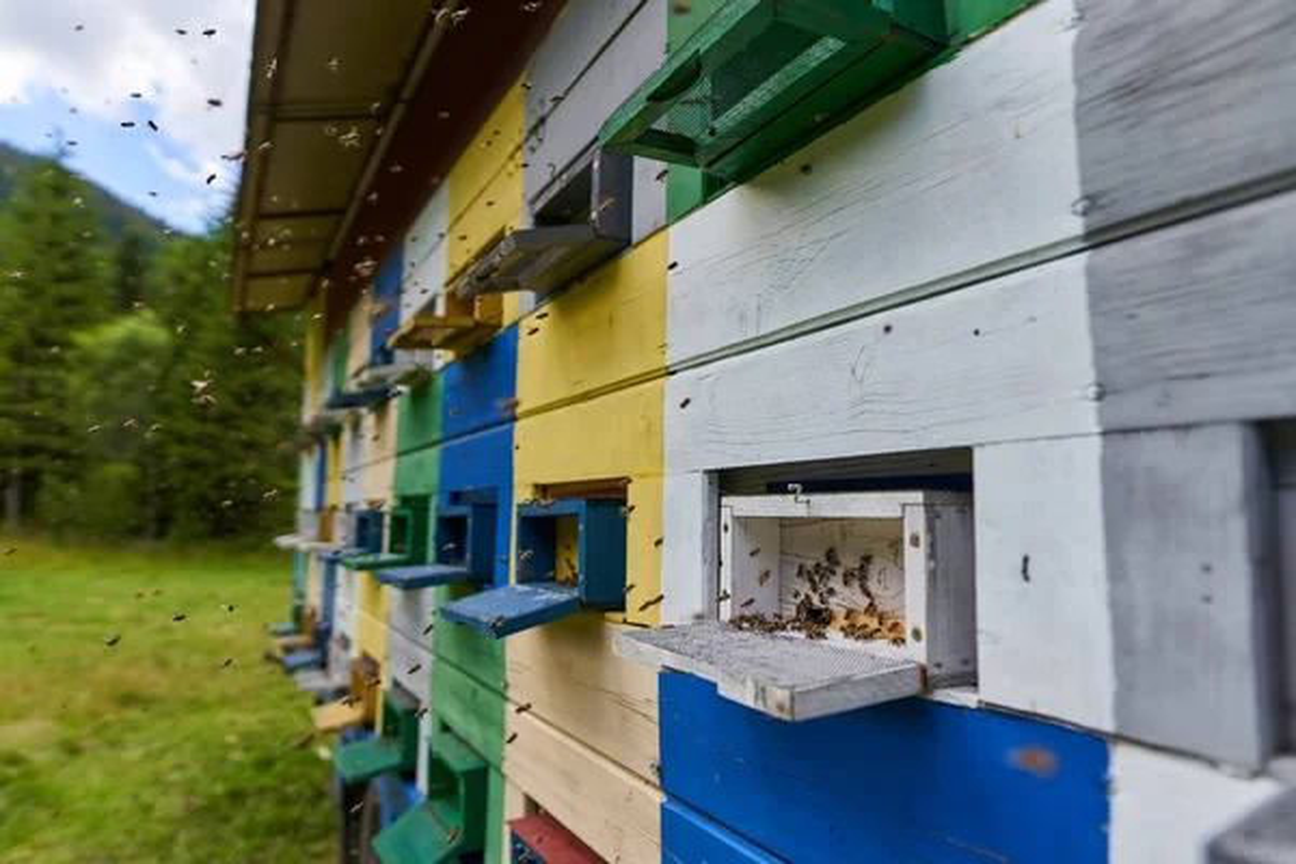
(1) i need the depth for the wooden landing board at pixel (776, 668)
Answer in m.
Solution: 0.639 m
